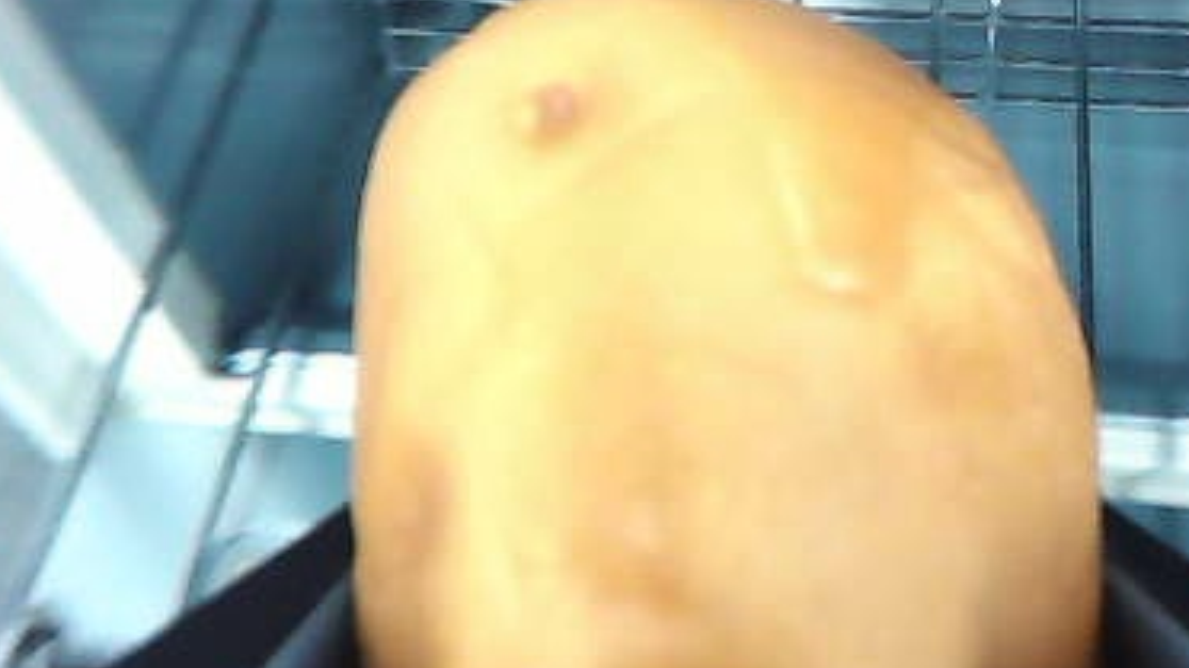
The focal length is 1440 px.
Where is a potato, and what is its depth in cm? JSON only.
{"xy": [730, 519], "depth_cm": 8.4}
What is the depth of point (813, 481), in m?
0.086
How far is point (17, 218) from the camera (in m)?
0.194
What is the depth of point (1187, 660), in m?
0.102
